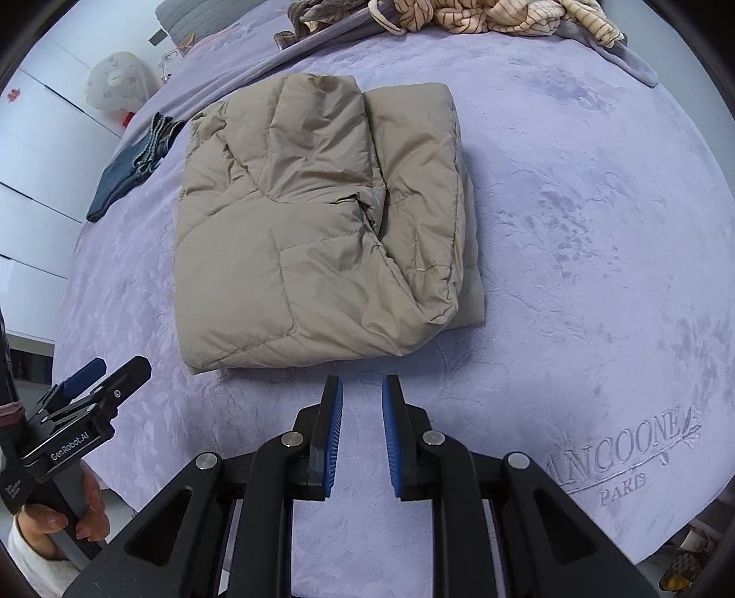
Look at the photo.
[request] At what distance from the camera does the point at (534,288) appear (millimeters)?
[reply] About 204 millimeters.
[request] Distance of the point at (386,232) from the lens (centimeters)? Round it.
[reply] About 19 centimeters.
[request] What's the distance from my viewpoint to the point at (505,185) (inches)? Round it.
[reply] About 9 inches.
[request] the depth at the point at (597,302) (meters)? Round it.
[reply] About 0.18 meters.
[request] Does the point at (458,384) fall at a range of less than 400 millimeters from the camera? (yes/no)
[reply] Yes.
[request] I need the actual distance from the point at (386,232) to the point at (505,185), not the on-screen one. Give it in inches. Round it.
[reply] About 6 inches.
